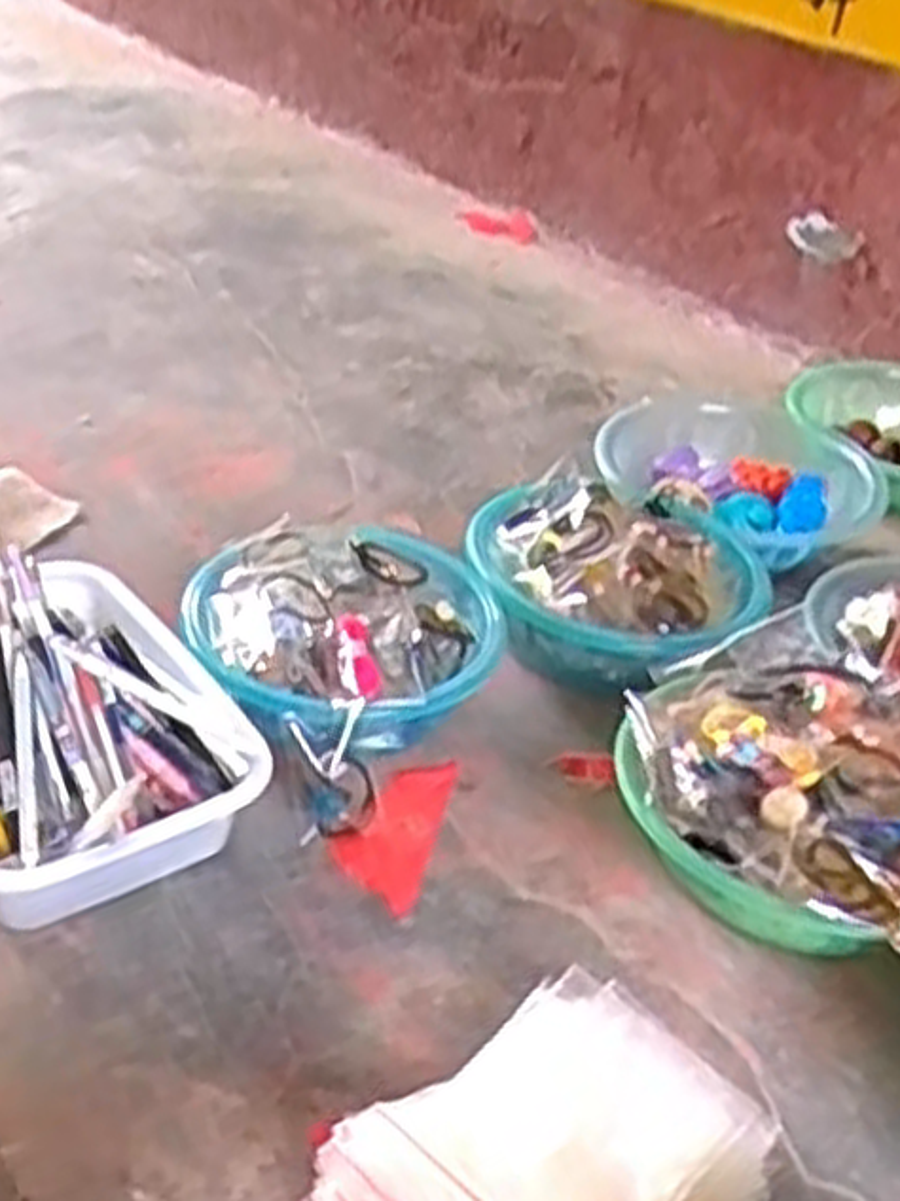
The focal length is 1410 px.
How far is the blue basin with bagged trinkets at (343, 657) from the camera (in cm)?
101.0
